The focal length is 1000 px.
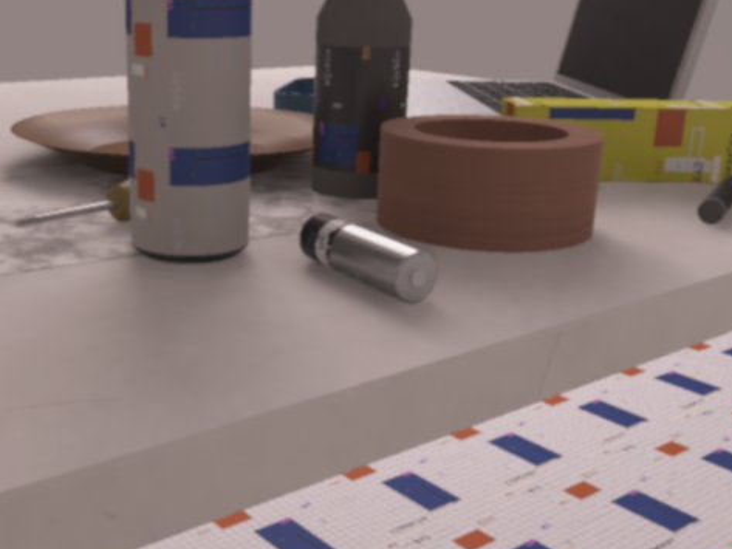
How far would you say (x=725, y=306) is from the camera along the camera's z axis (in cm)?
45.4

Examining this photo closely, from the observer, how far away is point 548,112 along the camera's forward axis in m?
0.621

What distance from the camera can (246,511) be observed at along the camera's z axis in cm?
143.0

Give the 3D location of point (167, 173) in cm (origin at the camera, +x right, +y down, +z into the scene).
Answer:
(-8.2, -4.2, 41.2)

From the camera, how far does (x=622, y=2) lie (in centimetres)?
95.2

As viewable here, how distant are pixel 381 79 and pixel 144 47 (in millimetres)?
175

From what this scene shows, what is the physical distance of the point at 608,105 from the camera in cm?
62.7

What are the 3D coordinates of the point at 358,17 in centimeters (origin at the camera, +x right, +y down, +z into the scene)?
(-0.4, -13.6, 53.4)

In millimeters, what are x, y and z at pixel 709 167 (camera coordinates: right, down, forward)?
(211, -66, 642)

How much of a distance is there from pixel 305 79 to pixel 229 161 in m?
0.463

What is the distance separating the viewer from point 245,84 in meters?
0.419

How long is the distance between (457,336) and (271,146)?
1.193 feet

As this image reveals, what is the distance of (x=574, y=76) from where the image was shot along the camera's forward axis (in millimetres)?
1035

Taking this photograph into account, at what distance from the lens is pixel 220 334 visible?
348 mm

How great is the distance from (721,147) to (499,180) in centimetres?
24.3

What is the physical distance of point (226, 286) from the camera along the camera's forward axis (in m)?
0.400

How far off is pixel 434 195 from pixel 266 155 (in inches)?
5.65
